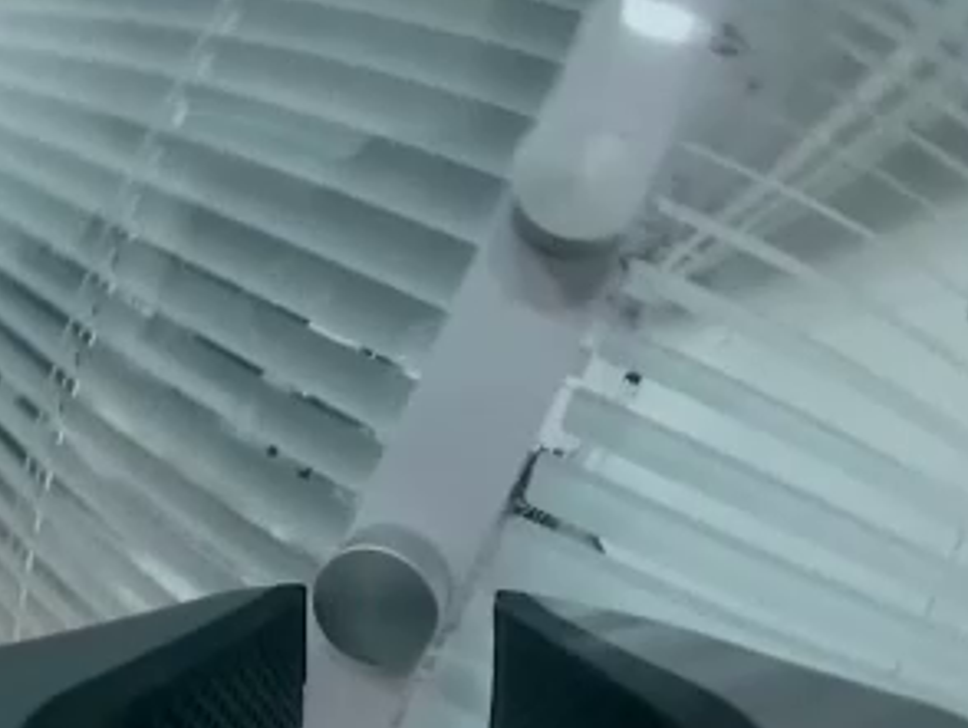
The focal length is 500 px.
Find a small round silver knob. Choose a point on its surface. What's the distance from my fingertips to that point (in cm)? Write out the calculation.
Where the fingertips would meet: at (382, 598), depth ≈ 10.7 cm
Small round silver knob: at (376, 601), depth ≈ 10.9 cm
Forward = object depth - fingertip depth = 10.9 - 10.7 = 0.2 cm
Right of the fingertips ≈ -0.1 cm
Down from the fingertips ≈ 0.2 cm
Total distance = sqrt(forward^2 + right^2 + down^2) = sqrt(0.2^2 + (-0.1)^2 + 0.2^2) = 0.3 cm
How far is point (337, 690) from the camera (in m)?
0.12
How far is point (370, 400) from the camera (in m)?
0.16
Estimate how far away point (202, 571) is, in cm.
17.0
